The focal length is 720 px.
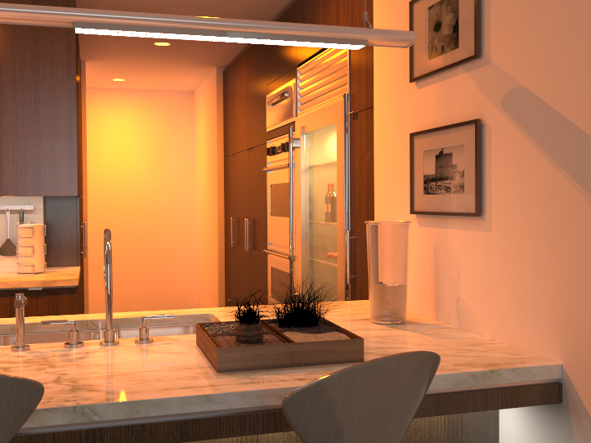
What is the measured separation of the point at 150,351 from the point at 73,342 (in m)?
0.25

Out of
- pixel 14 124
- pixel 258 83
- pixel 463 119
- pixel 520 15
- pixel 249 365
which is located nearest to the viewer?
pixel 249 365

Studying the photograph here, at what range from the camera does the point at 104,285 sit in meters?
8.15

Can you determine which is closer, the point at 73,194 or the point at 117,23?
the point at 117,23

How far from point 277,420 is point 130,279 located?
6827mm

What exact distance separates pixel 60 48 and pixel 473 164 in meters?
2.98

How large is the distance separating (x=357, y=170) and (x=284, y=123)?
4.49 feet

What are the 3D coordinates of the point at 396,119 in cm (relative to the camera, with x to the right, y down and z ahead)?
(40, -40, 284)

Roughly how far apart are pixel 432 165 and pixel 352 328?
63 centimetres

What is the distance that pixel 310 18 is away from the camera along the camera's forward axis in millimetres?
4072

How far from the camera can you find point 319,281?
399cm

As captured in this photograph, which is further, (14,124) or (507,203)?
(14,124)

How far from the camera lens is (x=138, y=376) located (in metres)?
1.77

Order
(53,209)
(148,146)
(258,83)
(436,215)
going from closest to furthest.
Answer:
(436,215)
(53,209)
(258,83)
(148,146)

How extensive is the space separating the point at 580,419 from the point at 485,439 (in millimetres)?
412

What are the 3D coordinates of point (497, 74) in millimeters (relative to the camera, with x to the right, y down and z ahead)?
(596, -433, 2120)

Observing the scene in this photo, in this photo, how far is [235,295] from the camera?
635cm

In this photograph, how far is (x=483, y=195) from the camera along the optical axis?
7.24ft

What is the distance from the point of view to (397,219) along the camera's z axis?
2843mm

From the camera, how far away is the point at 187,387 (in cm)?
166

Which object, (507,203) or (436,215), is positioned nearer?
(507,203)

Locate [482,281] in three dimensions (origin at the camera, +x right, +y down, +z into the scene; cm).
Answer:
(58, 19, 222)

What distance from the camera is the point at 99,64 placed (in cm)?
665
